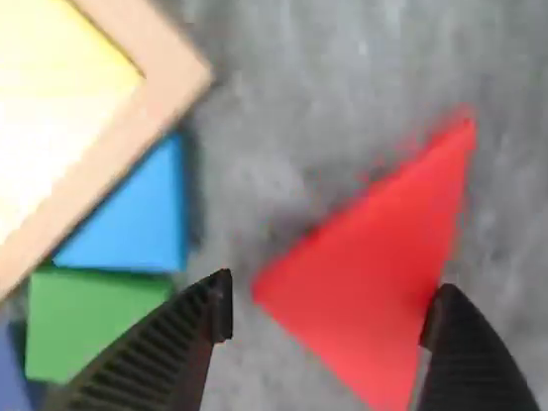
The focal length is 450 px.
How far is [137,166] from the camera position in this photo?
0.342 feet

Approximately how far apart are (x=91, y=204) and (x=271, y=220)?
0.044 m

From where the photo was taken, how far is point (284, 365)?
138mm

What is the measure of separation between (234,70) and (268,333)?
75 millimetres

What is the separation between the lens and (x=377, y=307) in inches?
4.58

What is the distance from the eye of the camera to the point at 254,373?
5.47 inches

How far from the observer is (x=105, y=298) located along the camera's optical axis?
0.381 ft

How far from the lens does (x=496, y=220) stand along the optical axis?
0.391ft

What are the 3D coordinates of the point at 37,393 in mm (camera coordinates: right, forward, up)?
(-72, 134, -57)

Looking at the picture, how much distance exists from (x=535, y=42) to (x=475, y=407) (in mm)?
77

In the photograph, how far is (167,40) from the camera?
0.297 ft

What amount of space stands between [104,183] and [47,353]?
55 millimetres

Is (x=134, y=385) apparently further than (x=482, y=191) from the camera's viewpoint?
No

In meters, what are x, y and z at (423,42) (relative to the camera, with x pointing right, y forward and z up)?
(0.033, 0.101, 0.036)

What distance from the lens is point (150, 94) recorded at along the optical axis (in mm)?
94

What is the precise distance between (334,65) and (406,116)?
0.021 meters

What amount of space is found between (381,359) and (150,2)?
10.4 cm

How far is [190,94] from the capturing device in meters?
0.095

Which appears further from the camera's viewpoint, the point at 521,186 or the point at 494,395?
the point at 521,186

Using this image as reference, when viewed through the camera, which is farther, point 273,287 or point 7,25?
point 273,287

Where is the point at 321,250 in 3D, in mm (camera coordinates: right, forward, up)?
(12, 110, -11)
